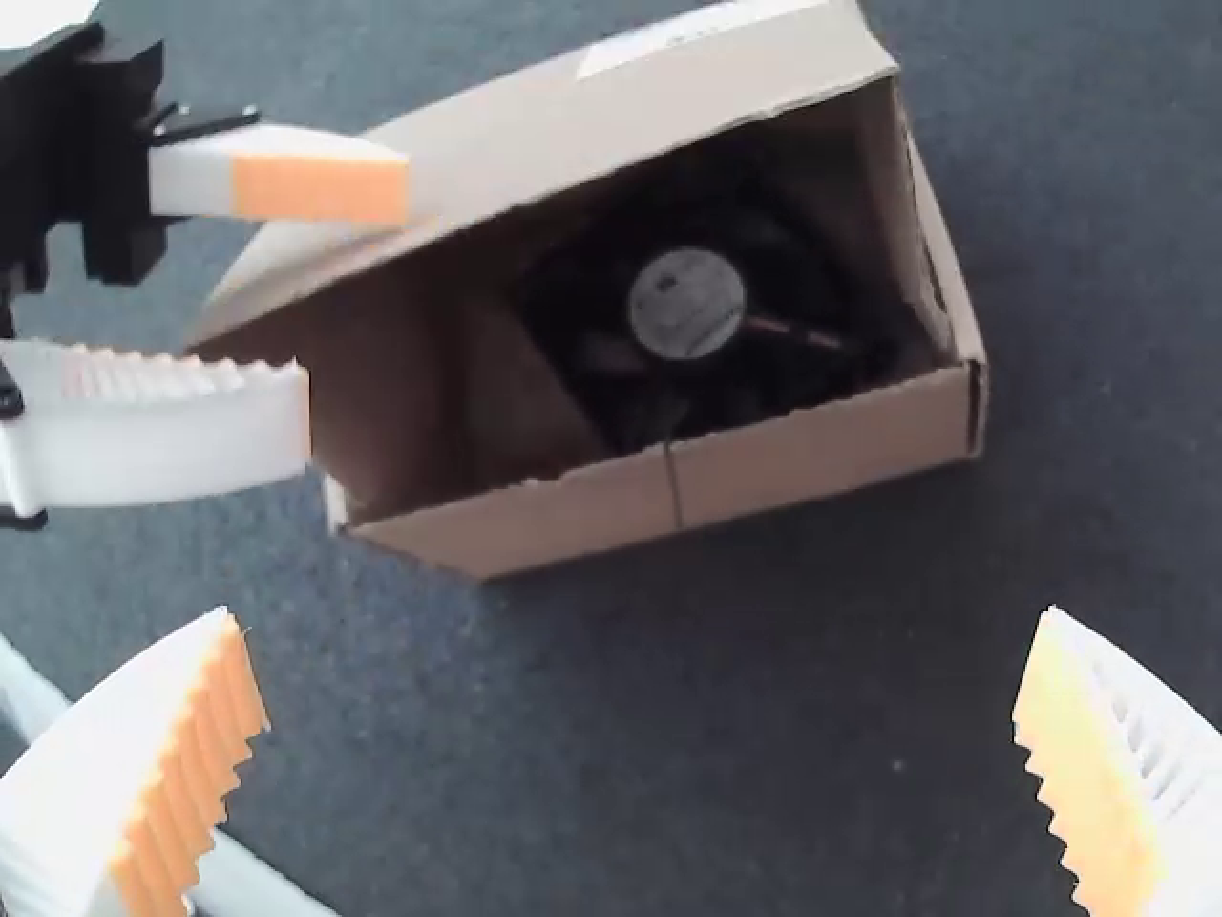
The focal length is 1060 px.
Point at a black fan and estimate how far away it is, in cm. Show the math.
Location: (694, 316)
Edge pixels: (581, 403), (821, 240)
Apparent size = sqrt((821 - 581)^2 + (403 - 240)^2) = 290 px
Real size ≈ 9.5 cm
Depth = focal length * real size / apparent size = 1060 * 9.5 / 290 = 34.7 cm
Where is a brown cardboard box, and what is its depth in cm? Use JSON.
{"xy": [461, 459], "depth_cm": 35.8}
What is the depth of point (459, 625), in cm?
35.5
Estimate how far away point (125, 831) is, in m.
0.088
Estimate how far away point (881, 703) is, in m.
0.306
